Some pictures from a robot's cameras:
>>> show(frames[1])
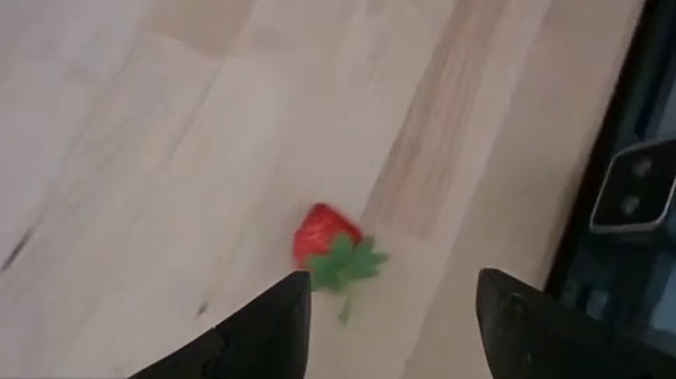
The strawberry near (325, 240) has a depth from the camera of 0.175 m.
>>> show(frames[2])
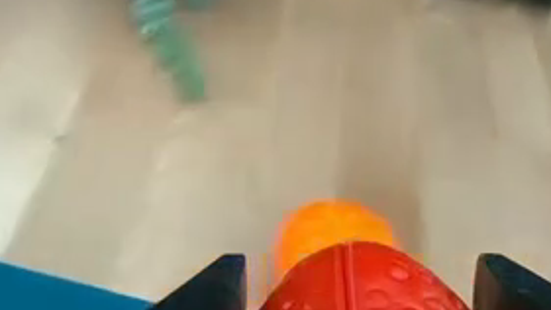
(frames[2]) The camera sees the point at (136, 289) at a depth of 0.270 m.
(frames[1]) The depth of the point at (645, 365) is 0.059 m.
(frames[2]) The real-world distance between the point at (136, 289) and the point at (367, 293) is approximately 0.205 m.
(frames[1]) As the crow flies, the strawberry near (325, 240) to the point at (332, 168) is 0.044 m.
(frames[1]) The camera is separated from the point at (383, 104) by 0.219 m.
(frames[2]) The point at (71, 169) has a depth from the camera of 0.307 m.
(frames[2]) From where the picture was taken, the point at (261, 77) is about 0.378 m away.
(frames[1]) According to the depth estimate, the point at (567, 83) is 0.230 m from the camera.
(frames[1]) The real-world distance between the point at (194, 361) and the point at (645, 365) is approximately 0.062 m.
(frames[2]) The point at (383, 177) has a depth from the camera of 0.341 m.
